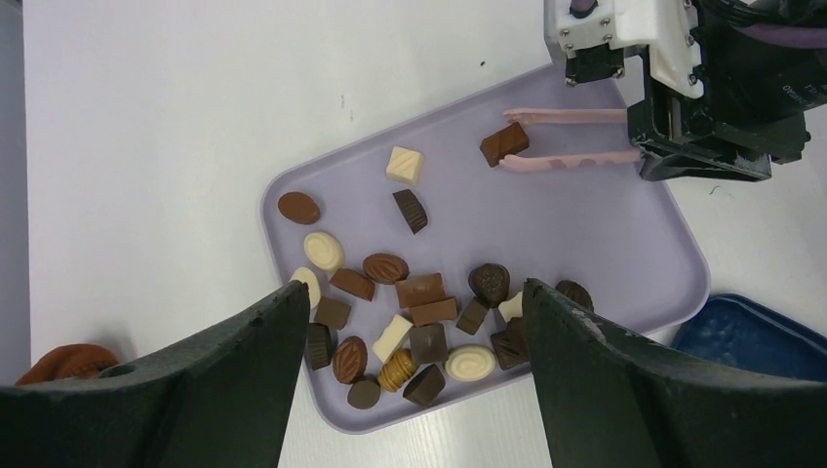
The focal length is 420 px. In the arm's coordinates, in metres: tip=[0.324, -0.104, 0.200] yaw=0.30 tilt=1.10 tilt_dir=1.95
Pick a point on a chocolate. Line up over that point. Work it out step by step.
Chocolate: at (412, 209)
Spot straight below the gripper: (454, 307)
Offset right in the picture ≈ -0.032 m
Offset up in the picture ≈ 0.079 m
Picture right, in the arm's axes = (cos(yaw), sin(yaw)) = (cos(0.30), sin(0.30)) = (0.955, 0.296)
Picture up, in the arm's axes = (-sin(yaw), cos(yaw)) = (-0.296, 0.955)
Move = offset right · picture right + offset up · picture up = -0.032 · (0.955, 0.296) + 0.079 · (-0.296, 0.955) = (-0.054, 0.066) m
Target = tip + move = (0.324, -0.104) + (-0.054, 0.066) = (0.270, -0.038) m
Length of the move = √((-0.054)² + 0.066²) = 0.085 m
Lined up before the move (within 0.02 m)? 0.085 ≥ 0.02, so no
